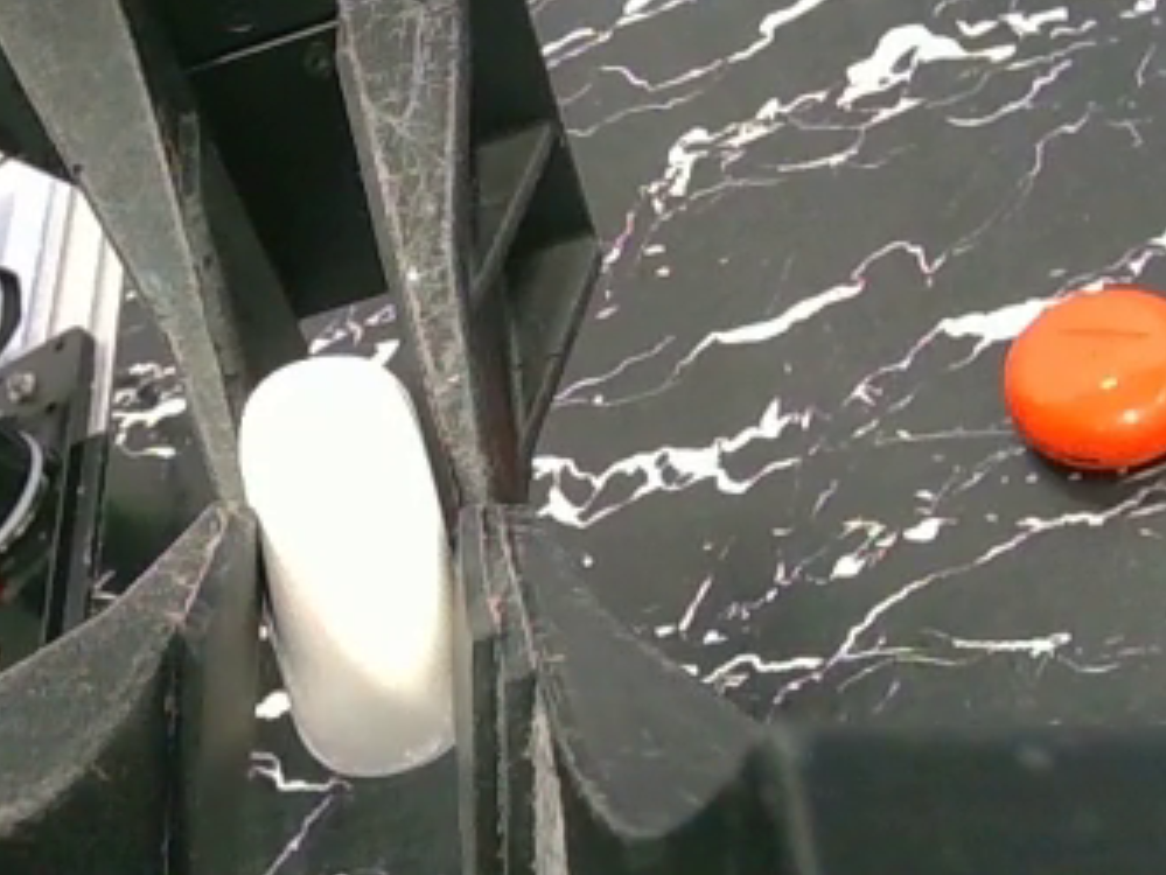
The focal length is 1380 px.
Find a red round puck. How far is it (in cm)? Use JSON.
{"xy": [1104, 379], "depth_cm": 34.0}
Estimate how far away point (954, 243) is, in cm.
41.7
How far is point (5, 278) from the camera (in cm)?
63.6
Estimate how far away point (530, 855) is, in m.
0.079
